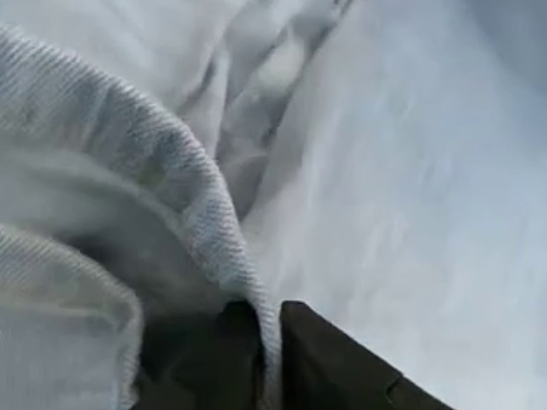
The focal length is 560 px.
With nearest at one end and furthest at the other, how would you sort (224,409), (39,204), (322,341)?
(224,409) < (322,341) < (39,204)

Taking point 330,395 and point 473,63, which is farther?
point 473,63

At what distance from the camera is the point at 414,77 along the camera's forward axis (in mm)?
329

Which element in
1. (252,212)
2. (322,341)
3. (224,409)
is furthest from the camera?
(252,212)

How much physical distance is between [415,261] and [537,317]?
7.6 centimetres

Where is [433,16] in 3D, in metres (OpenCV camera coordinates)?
(0.090, -0.108, 0.342)

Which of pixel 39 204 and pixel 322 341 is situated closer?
pixel 322 341

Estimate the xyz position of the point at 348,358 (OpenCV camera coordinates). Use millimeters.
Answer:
(10, 21, 79)

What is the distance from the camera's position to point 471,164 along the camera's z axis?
323 millimetres

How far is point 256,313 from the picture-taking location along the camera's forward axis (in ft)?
0.31

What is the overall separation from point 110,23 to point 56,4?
2.9cm

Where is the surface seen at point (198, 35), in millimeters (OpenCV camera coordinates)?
(-41, -91, 303)

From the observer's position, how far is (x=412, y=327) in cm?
28.4

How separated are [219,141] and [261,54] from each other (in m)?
0.06

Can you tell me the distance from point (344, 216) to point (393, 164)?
0.04 meters

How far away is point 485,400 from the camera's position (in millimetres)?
290

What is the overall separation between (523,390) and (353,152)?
14.9 centimetres

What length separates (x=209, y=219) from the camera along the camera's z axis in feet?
0.34

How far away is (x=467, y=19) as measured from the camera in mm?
343

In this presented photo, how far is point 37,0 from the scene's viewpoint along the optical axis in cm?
27.6

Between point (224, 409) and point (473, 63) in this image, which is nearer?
point (224, 409)

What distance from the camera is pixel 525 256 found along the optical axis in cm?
32.1

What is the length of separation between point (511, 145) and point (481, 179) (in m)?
0.03
